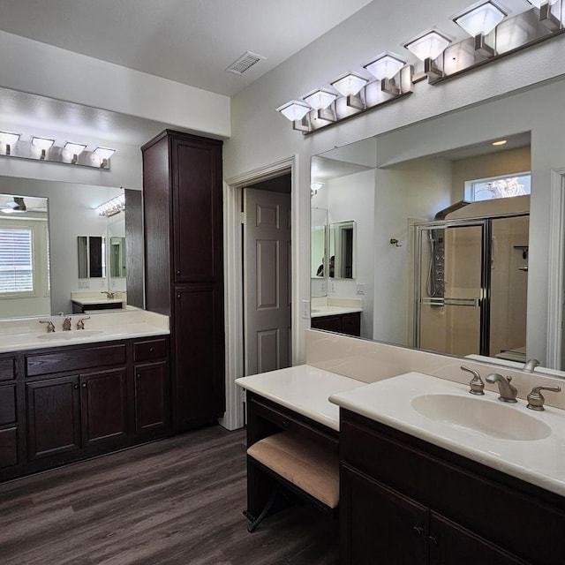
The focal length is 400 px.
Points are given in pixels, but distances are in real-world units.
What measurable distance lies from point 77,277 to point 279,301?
67.3 inches

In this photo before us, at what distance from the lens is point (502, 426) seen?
1.43 meters

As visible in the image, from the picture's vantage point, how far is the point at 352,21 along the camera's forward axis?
7.02ft

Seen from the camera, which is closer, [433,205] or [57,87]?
[433,205]

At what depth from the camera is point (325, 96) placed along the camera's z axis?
87.6 inches

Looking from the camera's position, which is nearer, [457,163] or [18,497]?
[457,163]

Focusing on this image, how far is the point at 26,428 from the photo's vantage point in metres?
2.57

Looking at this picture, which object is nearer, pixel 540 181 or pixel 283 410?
pixel 540 181

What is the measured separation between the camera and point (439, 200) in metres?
1.81

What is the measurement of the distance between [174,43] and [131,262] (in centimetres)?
177

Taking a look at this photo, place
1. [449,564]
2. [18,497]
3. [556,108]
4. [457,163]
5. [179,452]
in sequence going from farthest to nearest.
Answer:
[179,452], [18,497], [457,163], [556,108], [449,564]

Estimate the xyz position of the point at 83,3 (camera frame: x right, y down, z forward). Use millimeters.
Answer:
(-1034, -1447, 2057)

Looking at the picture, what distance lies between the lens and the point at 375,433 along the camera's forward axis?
54.4 inches

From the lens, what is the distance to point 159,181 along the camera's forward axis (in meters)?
3.21

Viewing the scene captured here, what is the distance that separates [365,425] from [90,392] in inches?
85.2

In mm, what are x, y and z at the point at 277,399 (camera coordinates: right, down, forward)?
(-23, 555, 1880)

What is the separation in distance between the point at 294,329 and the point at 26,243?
2.12m

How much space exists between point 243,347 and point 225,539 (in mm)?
1575

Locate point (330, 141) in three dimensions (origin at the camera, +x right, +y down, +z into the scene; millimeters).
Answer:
(284, -830, 2334)

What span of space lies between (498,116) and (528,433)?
4.00 ft

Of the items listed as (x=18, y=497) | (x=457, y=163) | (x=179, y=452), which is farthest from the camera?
(x=179, y=452)

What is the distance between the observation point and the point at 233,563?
1850mm

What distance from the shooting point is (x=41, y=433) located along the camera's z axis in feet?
8.59
